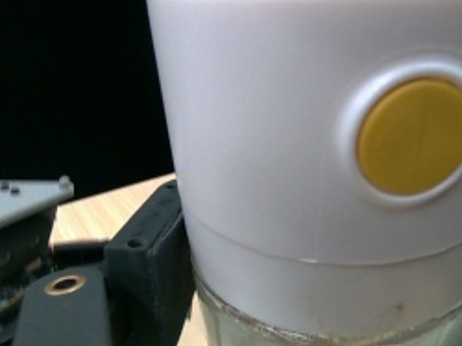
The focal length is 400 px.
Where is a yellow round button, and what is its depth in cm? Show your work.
Position in the image: (416, 135)
Edge pixels: (370, 182), (461, 90)
Size in pixels = √((461 − 370)² + (182 − 90)²) = 129 px
Actual size ≈ 1.7 cm
Distance from the camera = focal length × actual size / size in pixels = 400 × 1.7 / 129 = 5.3 cm
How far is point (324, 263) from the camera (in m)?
0.061
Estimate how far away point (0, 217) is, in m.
0.191
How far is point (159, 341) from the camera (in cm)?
7.7
